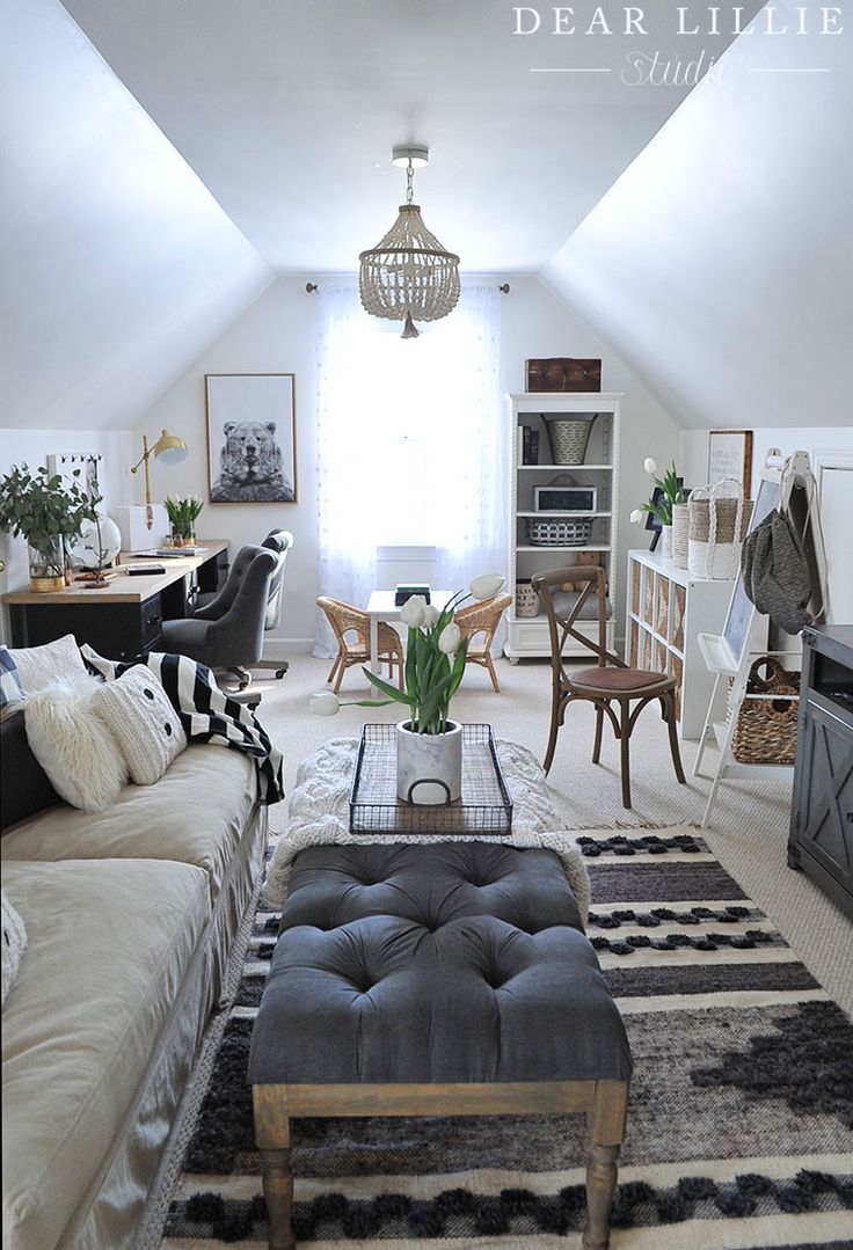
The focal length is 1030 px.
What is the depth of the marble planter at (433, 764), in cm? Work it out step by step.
Opposite edges: (447, 721), (447, 805)
Actual size ≈ 21.9 cm
Apparent size = 805 − 721 = 84 px
Depth = focal length × actual size / apparent size = 1030 × 21.9 / 84 = 268.5 cm
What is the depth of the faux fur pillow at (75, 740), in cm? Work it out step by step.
Opposite edges: (50, 687), (100, 811)
Actual size ≈ 34.7 cm
Apparent size = √((100 − 50)² + (811 − 687)²) = 134 px
Depth = focal length × actual size / apparent size = 1030 × 34.7 / 134 = 266.7 cm
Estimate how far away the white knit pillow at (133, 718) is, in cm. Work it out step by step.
Opposite edges: (105, 681), (158, 781)
Actual size ≈ 31.8 cm
Apparent size = √((158 − 105)² + (781 − 681)²) = 113 px
Depth = focal length × actual size / apparent size = 1030 × 31.8 / 113 = 289.9 cm
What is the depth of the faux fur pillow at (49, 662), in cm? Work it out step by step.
Opposite edges: (18, 675), (83, 659)
Actual size ≈ 19.9 cm
Apparent size = √((83 − 18)² + (675 − 659)²) = 67 px
Depth = focal length × actual size / apparent size = 1030 × 19.9 / 67 = 305.9 cm
